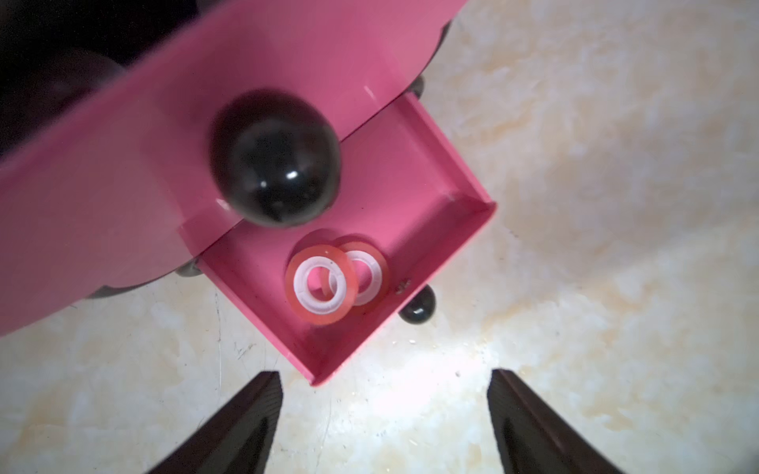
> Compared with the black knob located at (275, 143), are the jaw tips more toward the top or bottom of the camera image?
bottom
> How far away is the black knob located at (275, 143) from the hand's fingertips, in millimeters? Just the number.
82
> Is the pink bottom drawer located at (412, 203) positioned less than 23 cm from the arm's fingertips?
yes
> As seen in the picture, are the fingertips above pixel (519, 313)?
no
